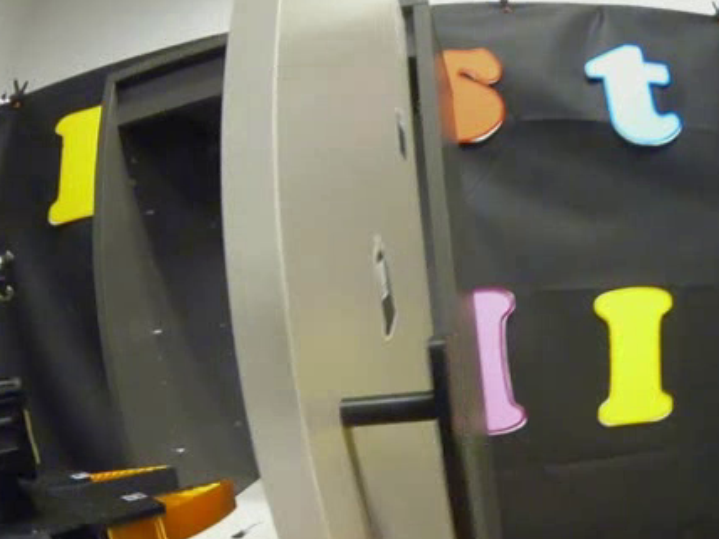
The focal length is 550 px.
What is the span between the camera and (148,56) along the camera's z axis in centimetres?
116.3

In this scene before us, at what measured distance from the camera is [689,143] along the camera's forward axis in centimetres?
98.2

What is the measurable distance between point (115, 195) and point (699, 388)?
3.682 feet

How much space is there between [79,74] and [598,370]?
1455mm

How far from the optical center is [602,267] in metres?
0.997

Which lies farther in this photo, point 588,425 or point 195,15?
point 195,15

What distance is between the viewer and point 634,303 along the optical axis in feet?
3.216

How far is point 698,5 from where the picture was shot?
107.0 cm

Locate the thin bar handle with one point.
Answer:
(457, 440)

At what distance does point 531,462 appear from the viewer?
3.234 ft

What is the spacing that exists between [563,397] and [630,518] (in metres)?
0.361

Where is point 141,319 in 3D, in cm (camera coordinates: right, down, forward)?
(-26.7, 6.0, 61.7)

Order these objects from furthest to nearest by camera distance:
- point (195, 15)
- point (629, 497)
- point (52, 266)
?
point (195, 15)
point (52, 266)
point (629, 497)

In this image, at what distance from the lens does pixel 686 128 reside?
98.6 cm

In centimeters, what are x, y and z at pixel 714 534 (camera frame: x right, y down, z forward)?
(78.0, 68.2, 88.6)

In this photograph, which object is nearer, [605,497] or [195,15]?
[605,497]

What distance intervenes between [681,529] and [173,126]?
1.321 meters

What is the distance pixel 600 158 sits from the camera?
1013 millimetres
